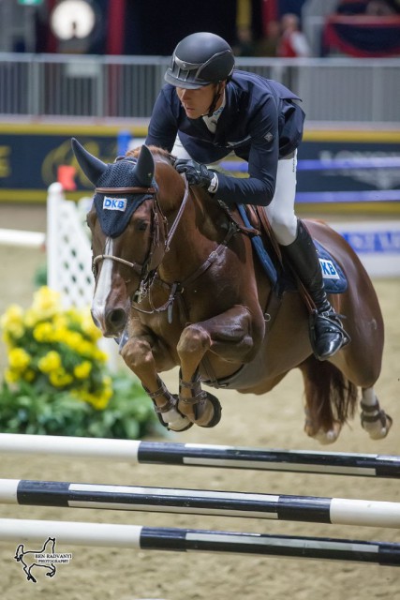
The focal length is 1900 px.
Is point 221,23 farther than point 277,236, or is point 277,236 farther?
point 221,23

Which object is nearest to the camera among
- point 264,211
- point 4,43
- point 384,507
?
point 384,507

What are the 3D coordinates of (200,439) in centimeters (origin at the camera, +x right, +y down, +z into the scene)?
(1, 98, 1334)

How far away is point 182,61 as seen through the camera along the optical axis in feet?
22.8

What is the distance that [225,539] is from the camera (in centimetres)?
716

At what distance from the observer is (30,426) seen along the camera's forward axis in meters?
12.9

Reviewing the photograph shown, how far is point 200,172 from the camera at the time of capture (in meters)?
7.12

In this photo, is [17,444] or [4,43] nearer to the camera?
[17,444]

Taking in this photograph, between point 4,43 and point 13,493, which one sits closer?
point 13,493

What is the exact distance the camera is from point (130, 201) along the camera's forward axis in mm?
6551

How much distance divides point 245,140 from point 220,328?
77cm

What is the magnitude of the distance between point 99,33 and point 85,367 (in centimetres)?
2135

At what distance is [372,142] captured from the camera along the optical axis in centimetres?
2936

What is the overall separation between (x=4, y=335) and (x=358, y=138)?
16.4 m

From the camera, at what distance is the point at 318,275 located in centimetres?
840

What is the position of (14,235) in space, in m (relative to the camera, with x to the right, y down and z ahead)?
(-1.57, -0.54, 16.09)

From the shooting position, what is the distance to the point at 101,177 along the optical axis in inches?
262

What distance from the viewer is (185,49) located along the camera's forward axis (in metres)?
6.98

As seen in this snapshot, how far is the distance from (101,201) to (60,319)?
23.2 ft

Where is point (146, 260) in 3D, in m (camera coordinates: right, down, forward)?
(-0.19, -0.14, 6.67)

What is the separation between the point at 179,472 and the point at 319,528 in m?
2.01

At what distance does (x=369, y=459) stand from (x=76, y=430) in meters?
5.89

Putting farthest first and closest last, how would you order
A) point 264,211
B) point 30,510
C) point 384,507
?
1. point 30,510
2. point 264,211
3. point 384,507
